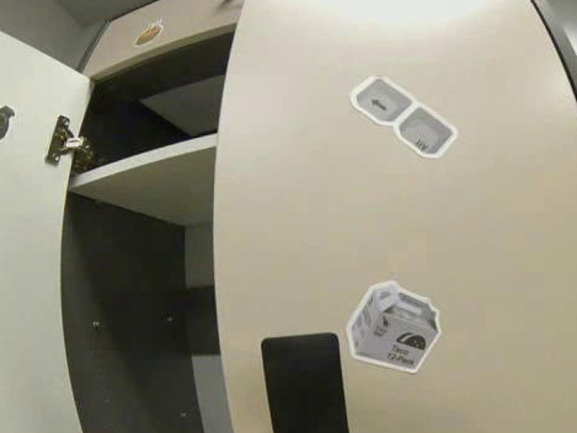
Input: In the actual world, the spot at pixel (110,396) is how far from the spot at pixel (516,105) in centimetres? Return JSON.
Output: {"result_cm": 51.5}
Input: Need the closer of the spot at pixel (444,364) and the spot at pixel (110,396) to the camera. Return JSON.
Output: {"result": "spot at pixel (444,364)"}
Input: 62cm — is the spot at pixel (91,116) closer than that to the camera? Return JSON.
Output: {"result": true}
